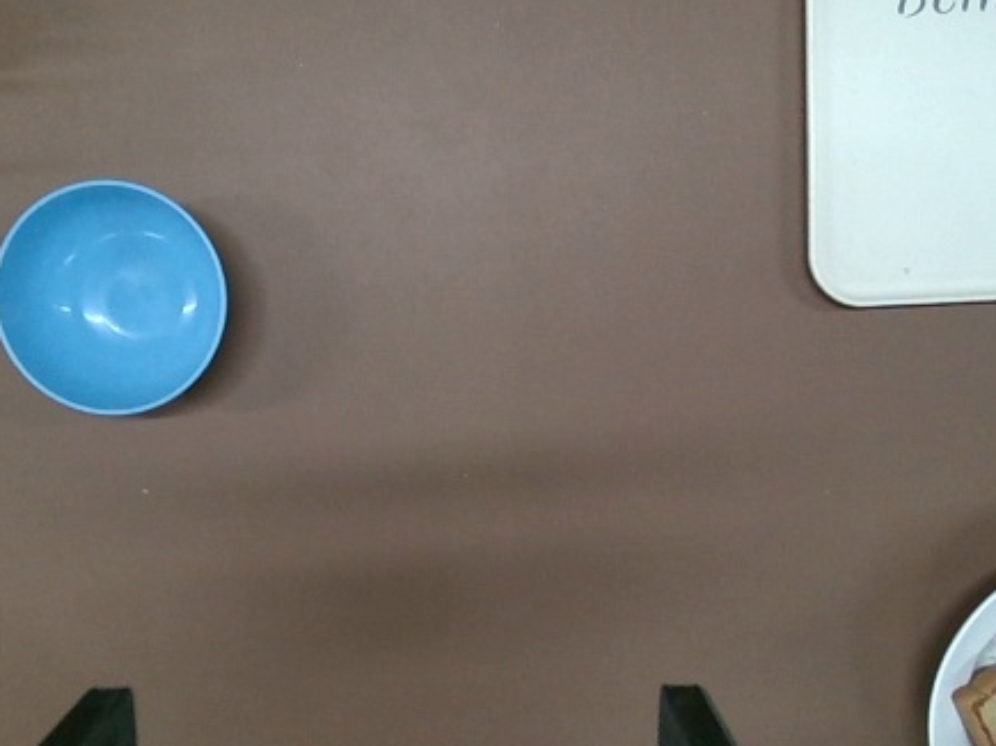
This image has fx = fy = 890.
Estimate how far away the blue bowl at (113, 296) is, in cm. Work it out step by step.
True span: about 13.5 cm
Edge pixels: (109, 181), (109, 415)
Span in pixels = 415 - 181 = 234 px
Distance = focal length * true span / span in pixels = 890 * 13.5 / 234 = 51.3 cm
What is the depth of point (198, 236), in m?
0.518
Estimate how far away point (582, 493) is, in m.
0.569
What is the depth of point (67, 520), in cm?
56.8
